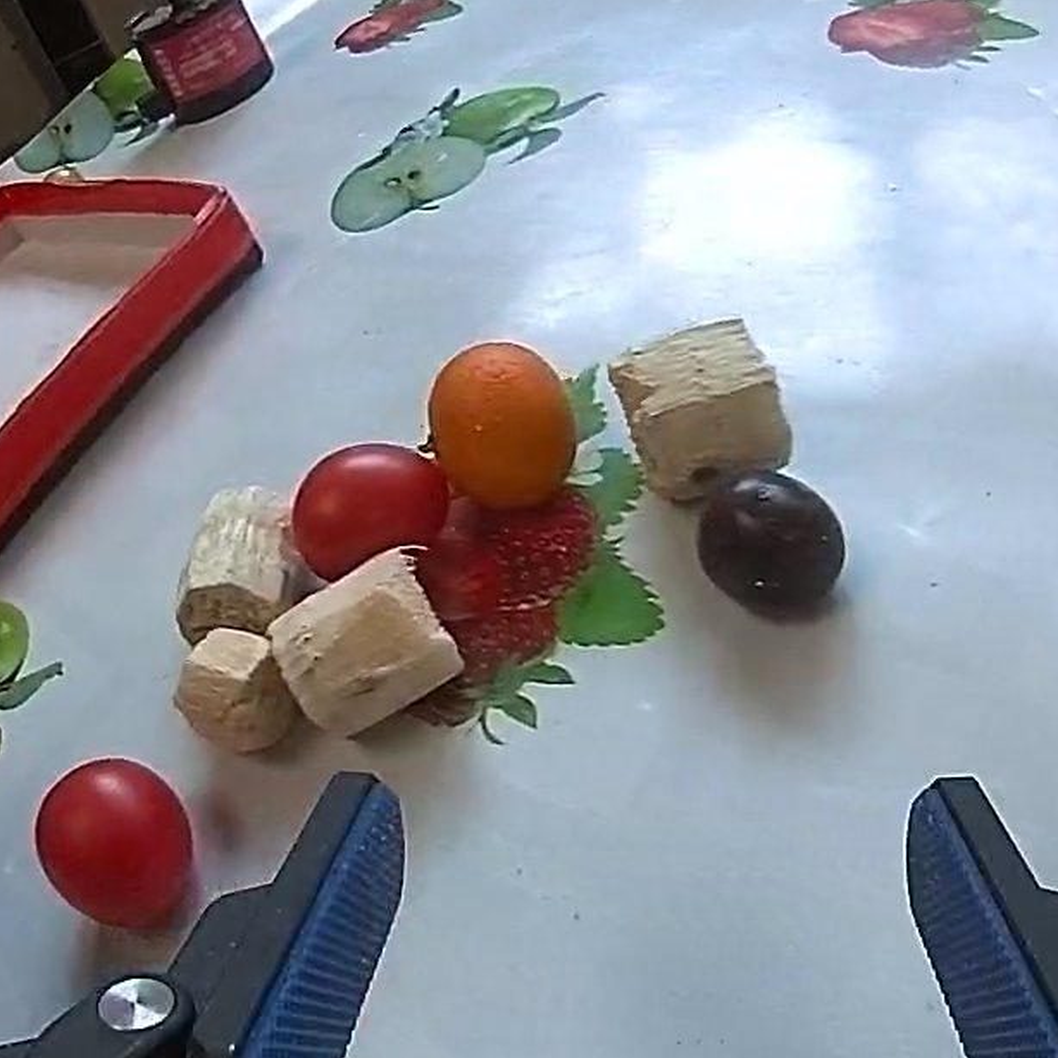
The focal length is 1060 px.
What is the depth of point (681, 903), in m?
0.167
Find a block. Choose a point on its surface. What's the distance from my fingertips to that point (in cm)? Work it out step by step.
Where the fingertips would meet: pixel (656, 814), depth ≈ 12.9 cm
Block: pixel (702, 404), depth ≈ 20.0 cm
Forward = object depth − fingertip depth = 20.0 − 12.9 = 7.1 cm
Right of the fingertips ≈ 0.9 cm
Down from the fingertips ≈ -5.9 cm
Total distance = √(forward² + right² + down²) = √(7.1² + 0.9² + (-5.9)²) = 9.3 cm
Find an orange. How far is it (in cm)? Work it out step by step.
Pixel: (500, 419)
Opposite edges: (502, 342), (502, 509)
Size in pixels = 509 − 342 = 167 px
True size ≈ 3.5 cm
Depth = focal length × true size / size in pixels = 1060 × 3.5 / 167 = 22.2 cm
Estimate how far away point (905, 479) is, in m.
0.212
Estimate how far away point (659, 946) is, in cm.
16.3
